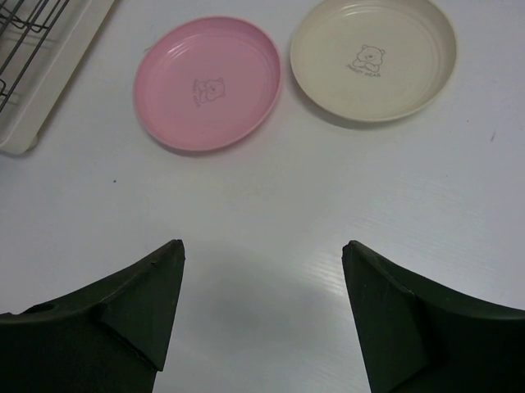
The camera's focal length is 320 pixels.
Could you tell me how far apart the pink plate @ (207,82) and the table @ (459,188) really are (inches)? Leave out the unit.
13.3

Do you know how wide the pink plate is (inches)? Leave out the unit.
7.8

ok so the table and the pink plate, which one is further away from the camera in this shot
pink plate

